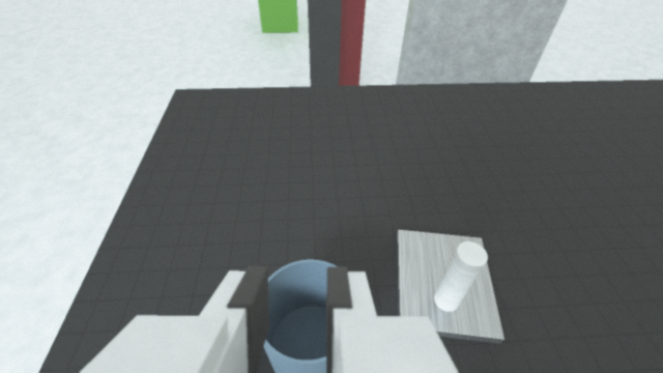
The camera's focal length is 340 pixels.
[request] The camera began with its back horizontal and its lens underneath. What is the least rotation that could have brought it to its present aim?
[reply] 44 degrees
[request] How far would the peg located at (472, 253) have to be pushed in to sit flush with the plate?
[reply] 0.069 m
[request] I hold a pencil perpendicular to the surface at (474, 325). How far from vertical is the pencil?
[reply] 0 degrees
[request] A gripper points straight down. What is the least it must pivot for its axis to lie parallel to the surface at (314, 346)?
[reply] 90 degrees
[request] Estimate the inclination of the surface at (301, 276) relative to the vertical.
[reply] 1 degree
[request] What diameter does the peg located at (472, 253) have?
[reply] 0.020 m
